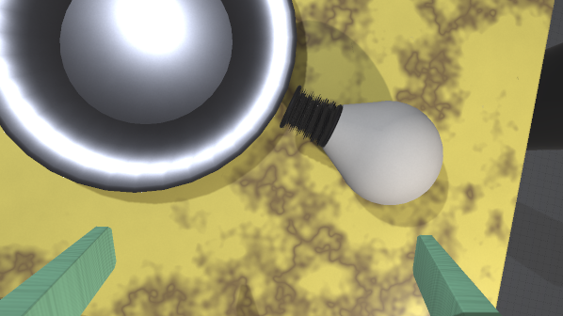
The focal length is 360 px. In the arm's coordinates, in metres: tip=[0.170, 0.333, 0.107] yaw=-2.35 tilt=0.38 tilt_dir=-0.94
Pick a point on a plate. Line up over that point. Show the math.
Plate: pixel (140, 42)
Spot straight below the gripper: (269, 208)
Error right in the picture ~ -0.079 m
Error up in the picture ~ 0.095 m
Picture right, in the arm's axes = (cos(yaw), sin(yaw)) = (cos(-2.35), sin(-2.35)) = (-0.703, -0.711)
Picture up, in the arm's axes = (-sin(yaw), cos(yaw)) = (0.711, -0.703)
Move = error right * picture right + error up * picture up = -0.079 * (-0.703, -0.711) + 0.095 * (0.711, -0.703) = (0.123, -0.011) m
New position = tip + move = (0.170, 0.333) + (0.123, -0.011) = (0.293, 0.322) m
Distance to move = sqrt(0.123**2 + (-0.011)**2) = 0.123 m
Lined up before the move (within 0.02 m)? 0.123 >= 0.02, so no
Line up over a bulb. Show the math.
Bulb: pixel (372, 145)
Spot straight below the gripper: (269, 208)
Error right in the picture ~ 0.048 m
Error up in the picture ~ 0.037 m
Picture right, in the arm's axes = (cos(yaw), sin(yaw)) = (cos(-2.35), sin(-2.35)) = (-0.703, -0.711)
Picture up, in the arm's axes = (-sin(yaw), cos(yaw)) = (0.711, -0.703)
Move = error right * picture right + error up * picture up = 0.048 * (-0.703, -0.711) + 0.037 * (0.711, -0.703) = (-0.007, -0.060) m
New position = tip + move = (0.170, 0.333) + (-0.007, -0.060) = (0.163, 0.273) m
Distance to move = sqrt((-0.007)**2 + (-0.060)**2) = 0.060 m
Lined up before the move (within 0.02 m)? 0.060 >= 0.02, so no
